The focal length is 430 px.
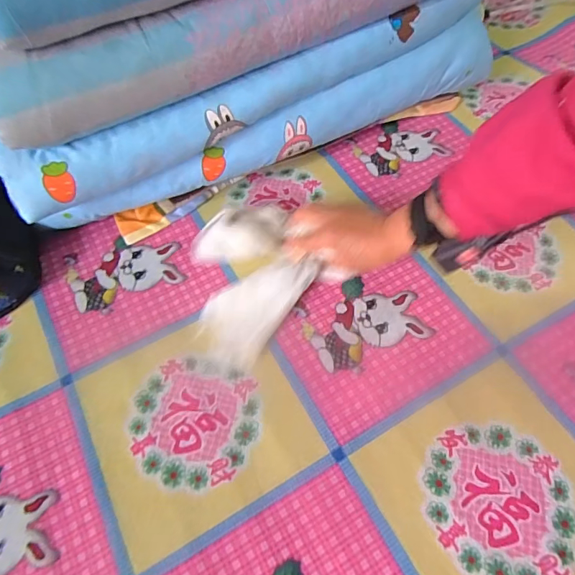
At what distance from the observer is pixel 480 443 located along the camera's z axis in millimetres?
430

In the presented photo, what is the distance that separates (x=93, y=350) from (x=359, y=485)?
1.064ft

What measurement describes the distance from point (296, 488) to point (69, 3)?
469 millimetres

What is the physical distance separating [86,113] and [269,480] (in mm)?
398

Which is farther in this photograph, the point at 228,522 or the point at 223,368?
the point at 223,368

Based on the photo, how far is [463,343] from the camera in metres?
0.487

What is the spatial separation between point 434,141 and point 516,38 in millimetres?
341

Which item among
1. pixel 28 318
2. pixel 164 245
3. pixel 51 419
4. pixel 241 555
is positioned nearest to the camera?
pixel 241 555

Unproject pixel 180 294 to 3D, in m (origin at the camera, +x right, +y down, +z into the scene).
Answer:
(-0.132, 0.008, 0.530)

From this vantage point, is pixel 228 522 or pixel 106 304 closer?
pixel 228 522

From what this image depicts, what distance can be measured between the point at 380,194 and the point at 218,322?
11.67 inches

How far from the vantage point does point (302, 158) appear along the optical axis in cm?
64.7

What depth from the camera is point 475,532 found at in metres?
0.386

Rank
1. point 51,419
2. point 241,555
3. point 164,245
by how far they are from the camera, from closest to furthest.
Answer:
1. point 241,555
2. point 51,419
3. point 164,245

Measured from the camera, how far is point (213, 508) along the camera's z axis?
0.402m

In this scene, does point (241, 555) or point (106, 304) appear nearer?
point (241, 555)

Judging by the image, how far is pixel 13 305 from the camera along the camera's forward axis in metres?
0.502

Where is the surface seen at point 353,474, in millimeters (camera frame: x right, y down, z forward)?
(65, 184, 420)

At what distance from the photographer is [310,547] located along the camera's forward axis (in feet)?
1.264

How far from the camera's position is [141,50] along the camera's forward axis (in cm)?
40.6

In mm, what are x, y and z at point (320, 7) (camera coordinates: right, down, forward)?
(36, -303, 463)

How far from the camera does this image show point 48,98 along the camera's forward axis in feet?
1.281

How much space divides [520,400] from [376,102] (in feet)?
1.390
